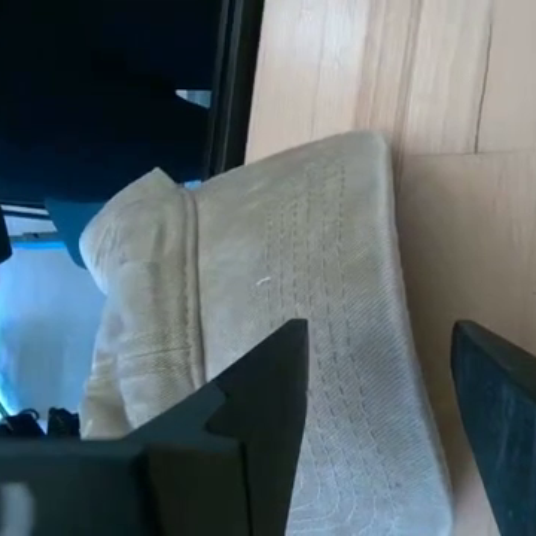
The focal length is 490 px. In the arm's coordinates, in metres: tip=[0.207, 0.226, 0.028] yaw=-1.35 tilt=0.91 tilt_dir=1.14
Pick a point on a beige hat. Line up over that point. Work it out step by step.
Beige hat: pixel (243, 253)
Going straight down, the gripper lands at: (410, 347)
Gap right in the picture ≈ -0.052 m
Gap up in the picture ≈ 0.027 m
Picture right, in the arm's axes = (cos(yaw), sin(yaw)) = (cos(-1.35), sin(-1.35)) = (0.219, -0.976)
Picture up, in the arm's axes = (-sin(yaw), cos(yaw)) = (0.976, 0.219)
Move = gap right · picture right + gap up · picture up = -0.052 · (0.219, -0.976) + 0.027 · (0.976, 0.219) = (0.015, 0.057) m
Goal = tip + move = (0.207, 0.226) + (0.015, 0.057) = (0.222, 0.283) m
Distance to move = √(0.015² + 0.057²) = 0.059 m
Lined up already (within 0.02 m)? 0.059 ≥ 0.02, so no
